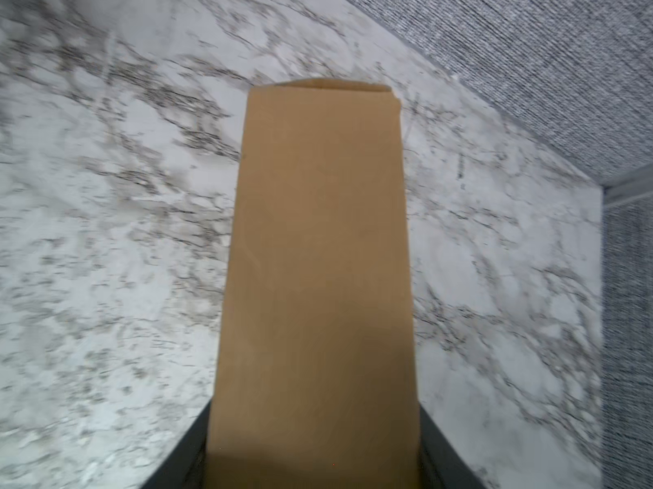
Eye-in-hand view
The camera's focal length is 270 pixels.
Question: What depth does the camera see the paper box @ [318, 254] at? [centimetres]
Answer: 7.6

Question: What depth does the camera see the point at [317, 22] at? [centimetres]
Answer: 38.4

Question: What depth does the camera see the point at [240, 104] at? [centimetres]
Answer: 31.3

Question: What depth does the camera see the point at [471, 355] at? [centimetres]
Answer: 34.2

Question: What depth does the camera see the point at [587, 367] at? [centimetres]
Answer: 40.2

Question: What depth does the camera see the point at [497, 166] at? [centimetres]
Answer: 44.0

Question: Need depth of the point at [474, 234] from the camera. [centimetres]
Answer: 39.0

Question: Find the distance between the point at [240, 104] and the paper box @ [318, 254]. [centimetres]
Answer: 30.2

